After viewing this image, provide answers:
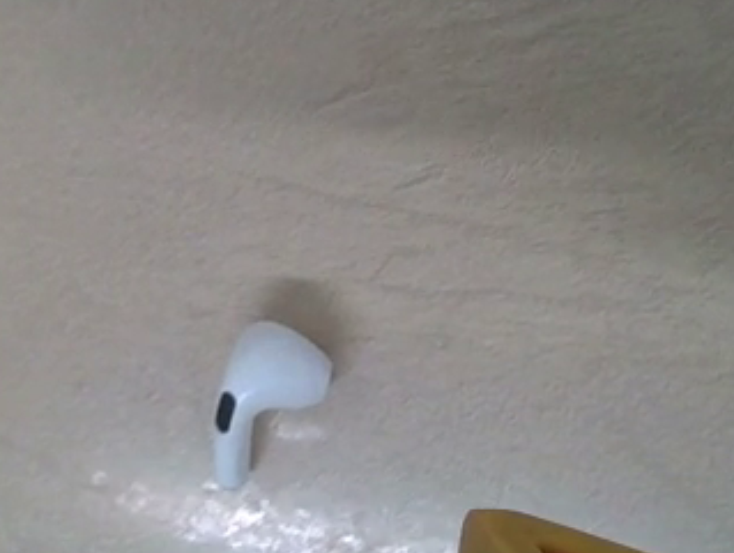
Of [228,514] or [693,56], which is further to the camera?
[228,514]

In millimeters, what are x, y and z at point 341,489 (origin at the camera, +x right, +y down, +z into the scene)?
(-5, 36, 155)

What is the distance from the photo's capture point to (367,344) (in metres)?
0.148

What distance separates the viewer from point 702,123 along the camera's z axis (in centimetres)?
12.8

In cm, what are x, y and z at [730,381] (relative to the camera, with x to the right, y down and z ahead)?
(5.0, 1.4, 13.6)

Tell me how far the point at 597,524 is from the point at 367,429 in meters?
0.037

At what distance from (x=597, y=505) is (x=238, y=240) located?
0.227 ft

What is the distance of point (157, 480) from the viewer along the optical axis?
16.5cm

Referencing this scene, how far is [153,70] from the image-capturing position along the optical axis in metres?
0.146

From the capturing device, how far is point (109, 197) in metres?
0.154

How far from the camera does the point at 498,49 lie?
0.434 feet

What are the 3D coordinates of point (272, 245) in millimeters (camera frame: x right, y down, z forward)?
(-16, -5, 148)

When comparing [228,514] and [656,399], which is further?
[228,514]

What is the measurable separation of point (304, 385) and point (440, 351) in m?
0.022

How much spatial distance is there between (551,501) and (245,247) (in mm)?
62

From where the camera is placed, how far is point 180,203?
0.151 meters

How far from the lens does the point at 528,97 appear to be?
133 millimetres

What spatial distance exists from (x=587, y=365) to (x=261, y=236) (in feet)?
0.177

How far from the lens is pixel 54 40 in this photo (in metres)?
0.149
